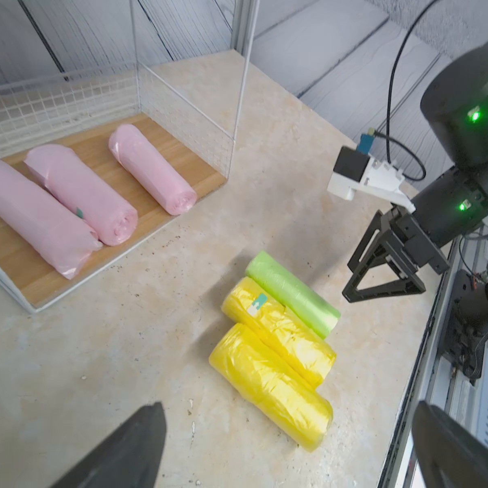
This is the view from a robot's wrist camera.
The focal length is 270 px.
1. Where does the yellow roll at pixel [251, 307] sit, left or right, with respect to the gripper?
left
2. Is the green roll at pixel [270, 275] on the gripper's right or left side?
left
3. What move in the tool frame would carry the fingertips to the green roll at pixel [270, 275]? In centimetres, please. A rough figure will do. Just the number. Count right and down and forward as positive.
-1, 8, 23
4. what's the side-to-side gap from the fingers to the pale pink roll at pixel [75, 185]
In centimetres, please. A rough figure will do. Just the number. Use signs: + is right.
-23
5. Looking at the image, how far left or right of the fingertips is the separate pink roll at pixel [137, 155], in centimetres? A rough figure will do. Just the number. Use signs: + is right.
-19
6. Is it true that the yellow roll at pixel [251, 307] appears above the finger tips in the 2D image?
yes
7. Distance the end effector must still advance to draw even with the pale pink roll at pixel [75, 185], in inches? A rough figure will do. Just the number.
9
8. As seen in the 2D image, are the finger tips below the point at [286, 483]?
no
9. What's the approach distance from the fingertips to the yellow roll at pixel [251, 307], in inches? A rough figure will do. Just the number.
7
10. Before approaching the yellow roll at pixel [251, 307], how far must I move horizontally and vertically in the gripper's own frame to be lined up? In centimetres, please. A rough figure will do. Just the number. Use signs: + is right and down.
-3, 9
